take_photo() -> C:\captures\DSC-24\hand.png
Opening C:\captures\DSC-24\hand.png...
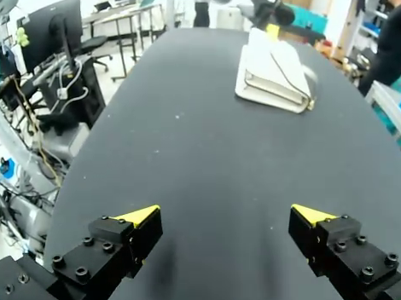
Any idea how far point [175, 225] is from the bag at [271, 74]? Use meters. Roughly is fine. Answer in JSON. {"answer_m": 0.27}
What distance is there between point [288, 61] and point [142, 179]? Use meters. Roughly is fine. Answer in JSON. {"answer_m": 0.34}
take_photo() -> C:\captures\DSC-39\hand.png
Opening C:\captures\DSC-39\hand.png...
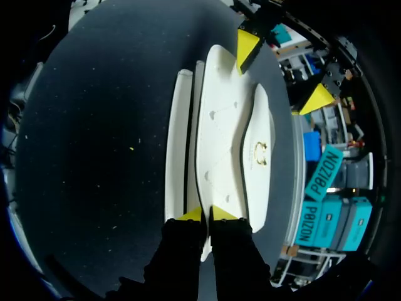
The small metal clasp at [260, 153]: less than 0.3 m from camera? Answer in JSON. {"answer": true}
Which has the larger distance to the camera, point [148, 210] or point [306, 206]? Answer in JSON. {"answer": "point [306, 206]"}
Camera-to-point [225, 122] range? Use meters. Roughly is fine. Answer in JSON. {"answer_m": 0.12}
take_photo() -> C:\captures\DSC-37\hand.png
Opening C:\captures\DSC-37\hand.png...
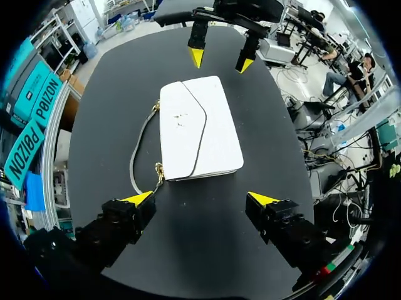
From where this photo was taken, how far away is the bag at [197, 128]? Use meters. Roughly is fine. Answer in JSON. {"answer_m": 0.23}
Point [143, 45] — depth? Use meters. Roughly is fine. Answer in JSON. {"answer_m": 0.41}
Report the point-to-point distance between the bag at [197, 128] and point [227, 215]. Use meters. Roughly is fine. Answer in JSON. {"answer_m": 0.18}
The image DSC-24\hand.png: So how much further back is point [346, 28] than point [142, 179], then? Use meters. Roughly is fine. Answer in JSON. {"answer_m": 1.66}
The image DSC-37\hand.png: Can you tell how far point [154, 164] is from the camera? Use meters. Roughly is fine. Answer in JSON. {"answer_m": 0.27}
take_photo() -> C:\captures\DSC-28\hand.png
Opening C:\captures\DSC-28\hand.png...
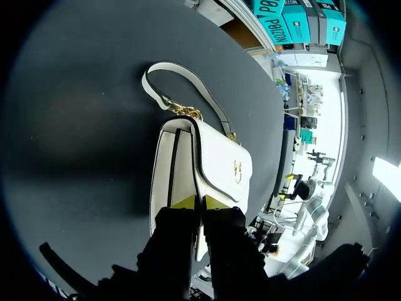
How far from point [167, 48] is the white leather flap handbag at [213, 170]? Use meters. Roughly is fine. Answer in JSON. {"answer_m": 0.18}
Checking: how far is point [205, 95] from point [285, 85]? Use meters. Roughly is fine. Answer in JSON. {"answer_m": 4.48}
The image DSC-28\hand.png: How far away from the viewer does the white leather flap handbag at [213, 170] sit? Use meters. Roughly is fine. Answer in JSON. {"answer_m": 0.12}
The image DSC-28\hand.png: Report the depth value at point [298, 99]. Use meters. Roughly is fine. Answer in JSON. {"answer_m": 3.49}
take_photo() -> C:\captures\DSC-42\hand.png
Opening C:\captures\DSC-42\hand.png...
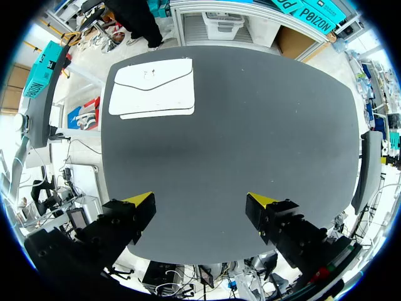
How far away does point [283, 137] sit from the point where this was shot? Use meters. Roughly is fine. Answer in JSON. {"answer_m": 0.32}
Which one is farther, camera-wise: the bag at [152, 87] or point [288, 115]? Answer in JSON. {"answer": "point [288, 115]"}
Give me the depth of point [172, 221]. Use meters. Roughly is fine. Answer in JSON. {"answer_m": 0.33}
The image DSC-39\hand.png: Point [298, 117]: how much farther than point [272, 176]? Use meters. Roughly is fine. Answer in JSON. {"answer_m": 0.44}
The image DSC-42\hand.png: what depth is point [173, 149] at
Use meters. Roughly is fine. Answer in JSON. {"answer_m": 0.32}
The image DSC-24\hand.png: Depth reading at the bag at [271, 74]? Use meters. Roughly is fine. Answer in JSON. {"answer_m": 0.27}
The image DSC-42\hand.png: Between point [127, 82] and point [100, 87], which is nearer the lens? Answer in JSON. {"answer": "point [127, 82]"}
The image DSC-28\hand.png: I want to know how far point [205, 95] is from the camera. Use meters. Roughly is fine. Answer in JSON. {"answer_m": 0.21}
